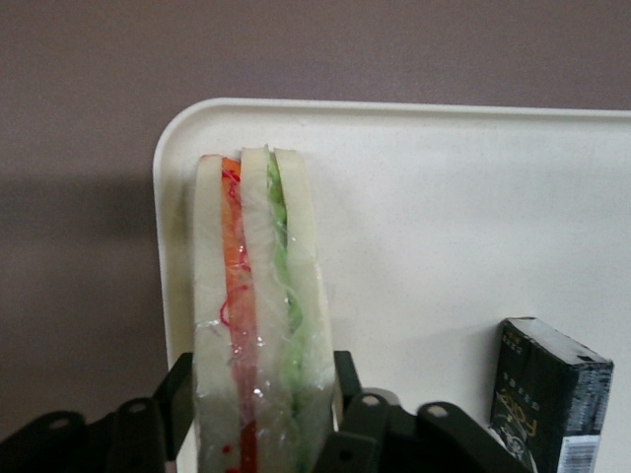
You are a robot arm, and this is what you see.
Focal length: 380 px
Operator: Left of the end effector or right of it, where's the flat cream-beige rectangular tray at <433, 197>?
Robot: right
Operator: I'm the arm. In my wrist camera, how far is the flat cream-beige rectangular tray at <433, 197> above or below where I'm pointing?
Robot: up: 6.8 cm
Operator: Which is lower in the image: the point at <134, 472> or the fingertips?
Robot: the point at <134, 472>
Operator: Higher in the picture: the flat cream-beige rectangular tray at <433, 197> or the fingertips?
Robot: the flat cream-beige rectangular tray at <433, 197>
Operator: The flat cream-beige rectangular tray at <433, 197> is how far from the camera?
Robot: 20.4 cm
